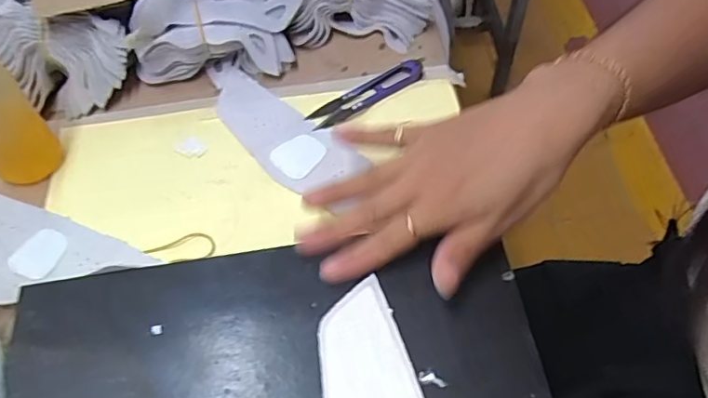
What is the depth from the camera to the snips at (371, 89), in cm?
43.6
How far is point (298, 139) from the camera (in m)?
0.422
